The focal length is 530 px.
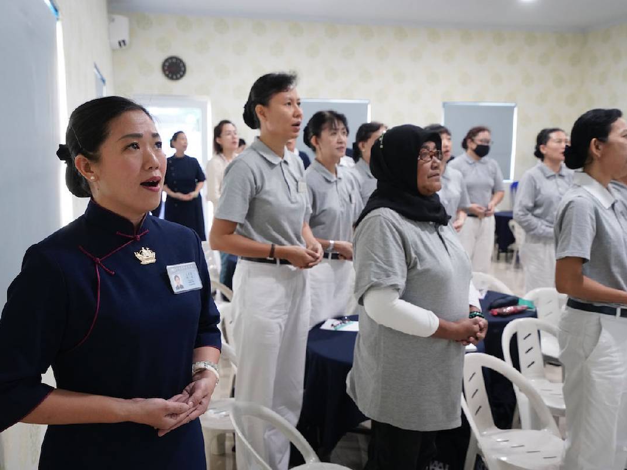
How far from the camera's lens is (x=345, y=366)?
2.06 m

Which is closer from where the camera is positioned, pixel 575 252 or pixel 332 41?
pixel 575 252

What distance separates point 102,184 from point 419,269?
36.4 inches

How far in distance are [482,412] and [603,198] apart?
0.96 m

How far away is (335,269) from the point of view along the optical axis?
2.84 metres

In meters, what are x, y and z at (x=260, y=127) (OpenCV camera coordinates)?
(-0.23, -0.47, 2.31)

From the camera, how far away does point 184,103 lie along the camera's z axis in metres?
7.53

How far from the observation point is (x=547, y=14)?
284 inches

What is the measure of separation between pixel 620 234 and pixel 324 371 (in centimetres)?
125

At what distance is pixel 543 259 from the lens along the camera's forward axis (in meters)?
4.18

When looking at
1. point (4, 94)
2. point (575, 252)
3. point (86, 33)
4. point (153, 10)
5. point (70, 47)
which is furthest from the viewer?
point (153, 10)

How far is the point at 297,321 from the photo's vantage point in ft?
7.44

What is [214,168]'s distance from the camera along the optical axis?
596cm

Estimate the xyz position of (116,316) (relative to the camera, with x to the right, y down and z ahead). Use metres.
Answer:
(-0.36, 0.15, 0.97)

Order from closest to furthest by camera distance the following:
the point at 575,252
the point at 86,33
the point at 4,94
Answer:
the point at 4,94, the point at 575,252, the point at 86,33

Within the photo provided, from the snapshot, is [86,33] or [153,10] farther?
[153,10]

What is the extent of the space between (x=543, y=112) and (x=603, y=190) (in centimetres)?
698

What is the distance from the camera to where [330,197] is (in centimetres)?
295

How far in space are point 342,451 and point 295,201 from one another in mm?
1274

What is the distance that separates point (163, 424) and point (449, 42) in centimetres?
796

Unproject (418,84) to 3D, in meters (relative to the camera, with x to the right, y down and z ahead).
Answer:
(1.59, -2.28, 7.94)

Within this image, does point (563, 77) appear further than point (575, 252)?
Yes

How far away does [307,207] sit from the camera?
243 centimetres
